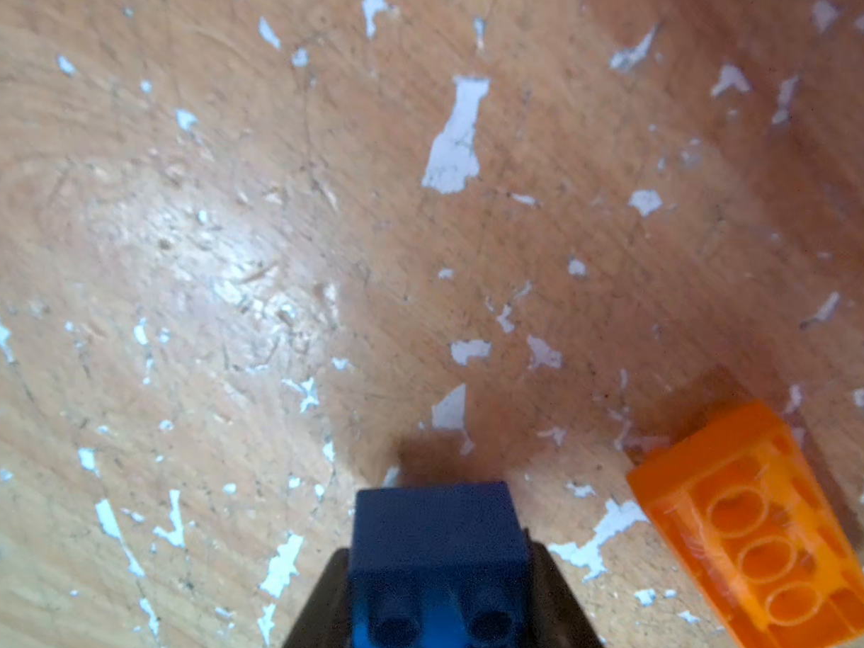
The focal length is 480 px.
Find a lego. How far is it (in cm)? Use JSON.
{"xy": [730, 495], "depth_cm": 10.3}
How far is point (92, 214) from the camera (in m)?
0.091
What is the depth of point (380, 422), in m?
0.107
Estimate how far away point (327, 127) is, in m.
0.086
